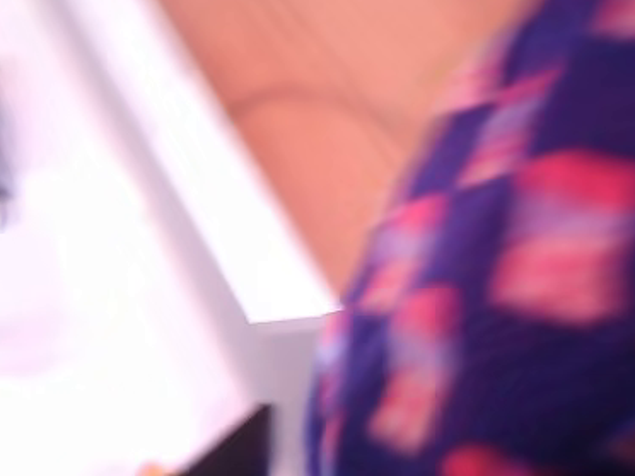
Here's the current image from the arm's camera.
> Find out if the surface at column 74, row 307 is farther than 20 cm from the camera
yep
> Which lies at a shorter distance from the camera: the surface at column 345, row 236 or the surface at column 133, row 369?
the surface at column 345, row 236
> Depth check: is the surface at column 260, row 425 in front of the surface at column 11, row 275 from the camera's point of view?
yep
